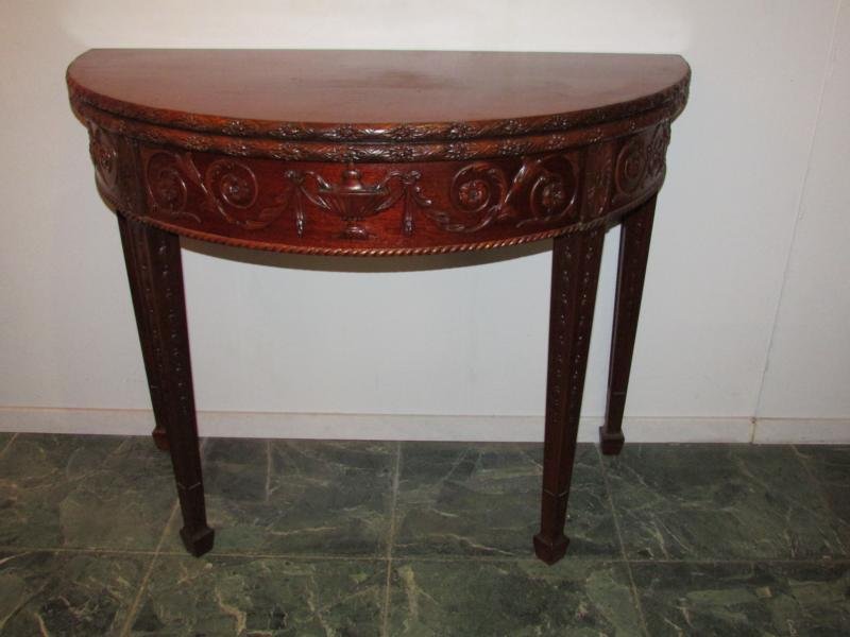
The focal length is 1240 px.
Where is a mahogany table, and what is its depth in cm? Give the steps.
Location: (381, 193)
Edges: (97, 181), (653, 202)
Apparent size = sqrt((653 - 97)**2 + (202 - 181)**2) = 556 px
Physical size ~ 82.5 cm
Depth = focal length * physical size / apparent size = 1240 * 82.5 / 556 = 184.0 cm
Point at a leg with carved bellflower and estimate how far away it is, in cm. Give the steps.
Location: (167, 363)
Edges: (141, 223), (202, 554)
Apparent size = sqrt((202 - 141)**2 + (554 - 223)**2) = 337 px
Physical size ~ 57.5 cm
Depth = focal length * physical size / apparent size = 1240 * 57.5 / 337 = 211.6 cm
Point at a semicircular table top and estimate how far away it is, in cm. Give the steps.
Location: (369, 87)
Edges: (71, 87), (683, 83)
Apparent size = sqrt((683 - 71)**2 + (87 - 83)**2) = 612 px
Physical size ~ 94.0 cm
Depth = focal length * physical size / apparent size = 1240 * 94.0 / 612 = 190.5 cm
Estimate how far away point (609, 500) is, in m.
2.46
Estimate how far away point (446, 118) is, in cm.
171.9
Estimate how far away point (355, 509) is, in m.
2.43
